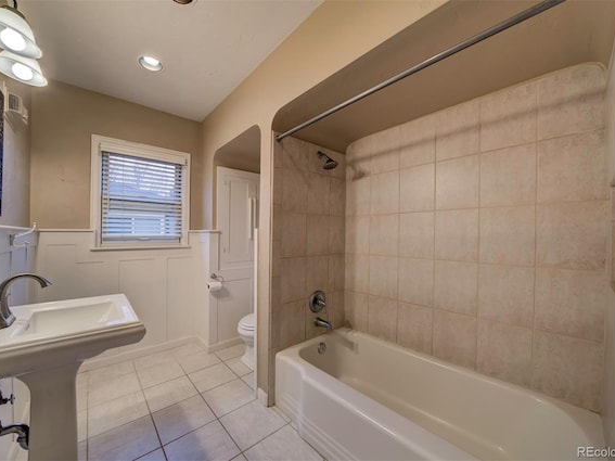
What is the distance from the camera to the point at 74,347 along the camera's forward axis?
3.12 ft

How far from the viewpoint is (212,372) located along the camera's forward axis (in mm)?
2152

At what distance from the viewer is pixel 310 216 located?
199 centimetres

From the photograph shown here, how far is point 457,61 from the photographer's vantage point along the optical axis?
1.25m

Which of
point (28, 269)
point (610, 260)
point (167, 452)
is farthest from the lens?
point (28, 269)

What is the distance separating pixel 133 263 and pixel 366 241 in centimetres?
217

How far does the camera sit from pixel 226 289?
2616mm

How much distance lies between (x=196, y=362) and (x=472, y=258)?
2.43 metres

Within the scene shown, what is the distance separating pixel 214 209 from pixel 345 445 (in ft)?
7.06

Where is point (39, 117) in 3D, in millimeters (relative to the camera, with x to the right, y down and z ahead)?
(-2115, -889, 1891)

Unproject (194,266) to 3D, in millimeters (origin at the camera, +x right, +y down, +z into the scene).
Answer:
(-1240, 389, 2675)

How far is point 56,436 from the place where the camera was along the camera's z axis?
1.04 meters

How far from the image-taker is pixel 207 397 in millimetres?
1824

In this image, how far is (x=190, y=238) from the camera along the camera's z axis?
2.69 meters

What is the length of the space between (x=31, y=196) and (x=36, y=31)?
1139 mm

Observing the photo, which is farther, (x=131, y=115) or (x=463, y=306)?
(x=131, y=115)

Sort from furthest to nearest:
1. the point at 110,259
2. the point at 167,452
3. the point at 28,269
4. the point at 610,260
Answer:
the point at 110,259 → the point at 28,269 → the point at 167,452 → the point at 610,260

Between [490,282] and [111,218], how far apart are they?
3.01 m

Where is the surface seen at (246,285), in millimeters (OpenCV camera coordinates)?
(-696, 624, 2790)

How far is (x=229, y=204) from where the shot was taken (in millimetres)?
2631

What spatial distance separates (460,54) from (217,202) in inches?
86.4

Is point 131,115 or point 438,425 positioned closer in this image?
point 438,425

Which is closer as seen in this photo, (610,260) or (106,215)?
(610,260)
